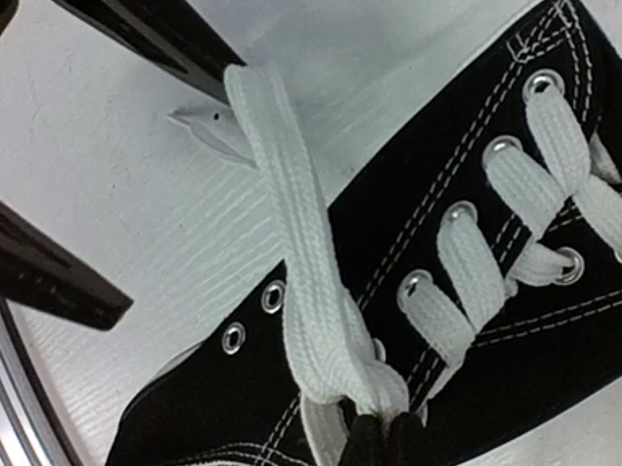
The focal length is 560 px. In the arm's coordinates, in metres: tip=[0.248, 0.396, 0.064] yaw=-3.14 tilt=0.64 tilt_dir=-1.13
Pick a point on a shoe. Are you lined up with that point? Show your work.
Shoe: at (536, 238)
Where the gripper would land, going straight down: (445, 375)
Offset right in the picture ≈ 0.023 m
Offset up in the picture ≈ 0.035 m
Picture right, in the arm's axes = (cos(yaw), sin(yaw)) = (cos(-3.14), sin(-3.14)) = (-1.000, -0.002)
Picture up, in the arm's axes = (-sin(yaw), cos(yaw)) = (0.002, -1.000)
Move = offset right * picture right + offset up * picture up = 0.023 * (-1.000, -0.002) + 0.035 * (0.002, -1.000) = (-0.023, -0.035) m
Target = tip + move = (0.248, 0.396) + (-0.023, -0.035) = (0.225, 0.361) m
Distance to move = sqrt((-0.023)^2 + (-0.035)^2) = 0.042 m
Lined up (within 0.02 m)? 0.042 >= 0.02, so no
